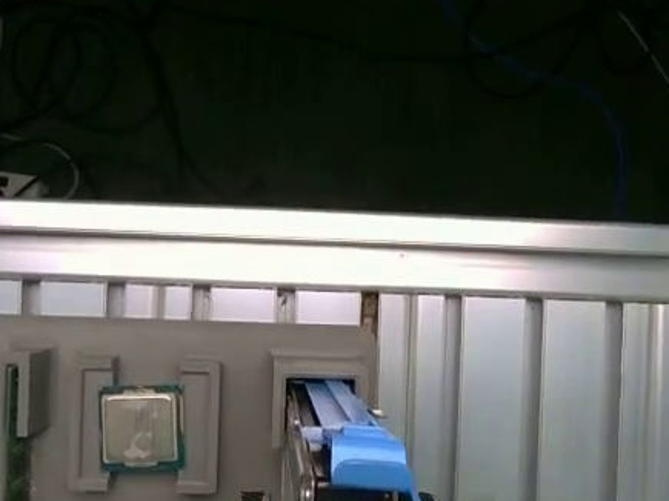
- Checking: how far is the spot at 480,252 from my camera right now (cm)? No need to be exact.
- 29 cm.
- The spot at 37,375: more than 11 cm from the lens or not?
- Yep.
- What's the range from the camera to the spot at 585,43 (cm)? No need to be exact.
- 117 cm.
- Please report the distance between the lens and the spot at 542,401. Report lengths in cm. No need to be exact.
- 29 cm.
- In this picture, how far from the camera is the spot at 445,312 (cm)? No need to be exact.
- 29 cm.
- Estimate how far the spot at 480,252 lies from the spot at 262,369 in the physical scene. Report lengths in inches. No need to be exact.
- 5 in.
